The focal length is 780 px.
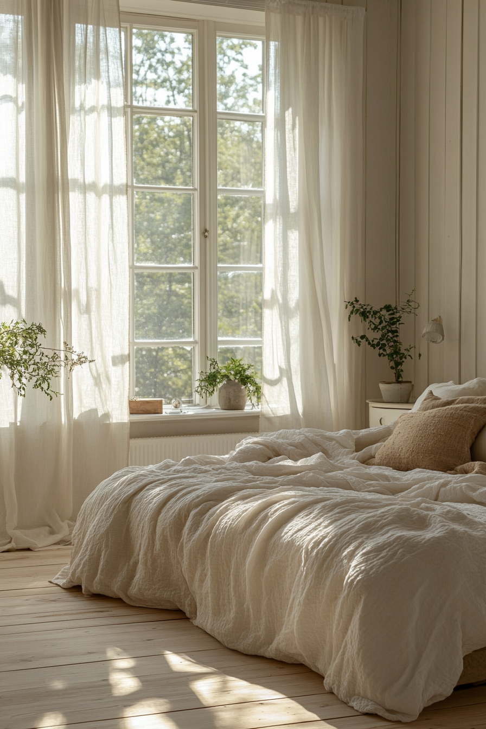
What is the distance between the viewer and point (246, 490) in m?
2.71

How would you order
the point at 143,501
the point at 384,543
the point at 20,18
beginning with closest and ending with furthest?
1. the point at 384,543
2. the point at 143,501
3. the point at 20,18

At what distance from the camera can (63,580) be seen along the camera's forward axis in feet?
10.6

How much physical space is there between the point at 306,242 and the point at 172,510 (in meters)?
2.41

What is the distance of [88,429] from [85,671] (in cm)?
209

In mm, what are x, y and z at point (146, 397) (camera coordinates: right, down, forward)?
(-594, 203, 4793)

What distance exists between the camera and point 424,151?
15.7ft

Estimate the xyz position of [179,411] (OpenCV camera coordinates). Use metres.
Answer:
(-0.38, 0.28, 4.66)

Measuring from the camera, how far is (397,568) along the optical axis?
1.96 meters

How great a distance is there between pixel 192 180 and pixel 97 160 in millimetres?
754

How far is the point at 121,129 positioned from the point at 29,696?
10.2 ft

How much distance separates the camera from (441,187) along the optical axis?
462cm

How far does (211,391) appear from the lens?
187 inches

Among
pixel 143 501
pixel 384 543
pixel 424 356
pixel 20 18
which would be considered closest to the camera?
pixel 384 543

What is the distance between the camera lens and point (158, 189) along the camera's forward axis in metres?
4.75

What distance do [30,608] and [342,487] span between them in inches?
49.0

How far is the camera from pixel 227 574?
97.4 inches

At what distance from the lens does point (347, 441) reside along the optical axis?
11.5 ft

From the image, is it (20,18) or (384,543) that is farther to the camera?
(20,18)

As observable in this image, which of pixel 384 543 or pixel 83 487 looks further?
pixel 83 487

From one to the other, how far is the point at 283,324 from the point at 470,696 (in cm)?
284

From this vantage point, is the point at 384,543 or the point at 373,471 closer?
the point at 384,543

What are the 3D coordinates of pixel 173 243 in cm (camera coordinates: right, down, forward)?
(-43, -75, 482)
